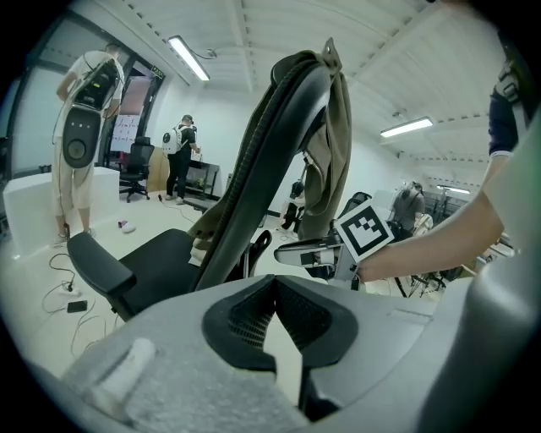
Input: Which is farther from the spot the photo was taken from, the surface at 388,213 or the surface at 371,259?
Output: The surface at 388,213.
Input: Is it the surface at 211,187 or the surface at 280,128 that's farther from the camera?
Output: The surface at 211,187.
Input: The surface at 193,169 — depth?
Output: Approximately 2.37 meters.
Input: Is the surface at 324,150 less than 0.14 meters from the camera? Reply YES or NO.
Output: NO.
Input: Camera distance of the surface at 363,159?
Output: Approximately 2.62 meters.
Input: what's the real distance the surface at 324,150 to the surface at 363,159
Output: Approximately 3.52 meters.
